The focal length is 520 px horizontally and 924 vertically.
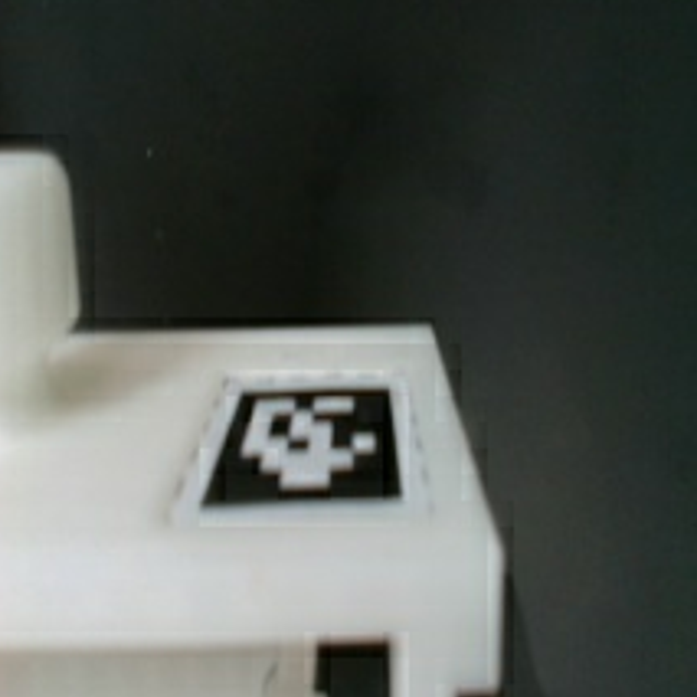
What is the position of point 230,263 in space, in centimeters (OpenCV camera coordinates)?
(-3.0, -1.2, 13.1)

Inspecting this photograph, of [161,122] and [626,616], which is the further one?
[626,616]

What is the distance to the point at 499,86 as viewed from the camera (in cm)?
11.9

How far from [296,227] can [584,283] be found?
0.073 metres

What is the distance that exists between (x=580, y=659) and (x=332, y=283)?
9.8 cm

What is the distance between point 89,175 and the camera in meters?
0.128

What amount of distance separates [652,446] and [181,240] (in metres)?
0.127

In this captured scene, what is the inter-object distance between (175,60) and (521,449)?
10.3cm

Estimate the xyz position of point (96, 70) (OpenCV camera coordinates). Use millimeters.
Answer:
(-59, -37, 122)

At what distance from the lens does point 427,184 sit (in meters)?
0.125

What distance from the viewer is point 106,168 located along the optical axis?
0.417ft

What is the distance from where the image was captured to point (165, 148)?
12.6cm

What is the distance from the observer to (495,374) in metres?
0.134

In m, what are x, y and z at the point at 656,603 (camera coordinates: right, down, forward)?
(0.089, 0.041, 0.148)

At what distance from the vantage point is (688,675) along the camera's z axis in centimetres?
15.3

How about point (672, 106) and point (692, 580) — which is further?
point (692, 580)

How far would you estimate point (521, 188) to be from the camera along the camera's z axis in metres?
0.124

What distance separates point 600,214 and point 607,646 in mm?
74

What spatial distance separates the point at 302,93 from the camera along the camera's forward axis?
121 mm

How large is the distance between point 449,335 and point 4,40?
11.4 cm
